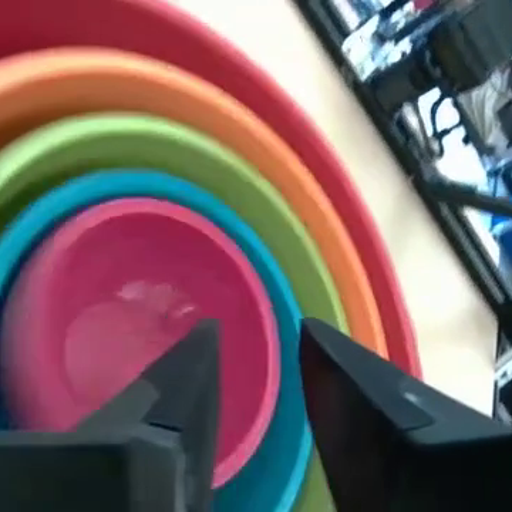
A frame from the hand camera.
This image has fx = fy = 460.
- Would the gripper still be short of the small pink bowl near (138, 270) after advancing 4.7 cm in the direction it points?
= Yes
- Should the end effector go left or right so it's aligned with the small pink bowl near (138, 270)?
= left
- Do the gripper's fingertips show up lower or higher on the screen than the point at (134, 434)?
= Higher
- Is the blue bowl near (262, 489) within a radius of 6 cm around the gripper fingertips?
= No
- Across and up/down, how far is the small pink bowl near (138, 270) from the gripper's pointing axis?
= Left: 4.8 cm / down: 2.3 cm
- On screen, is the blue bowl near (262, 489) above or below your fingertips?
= Below
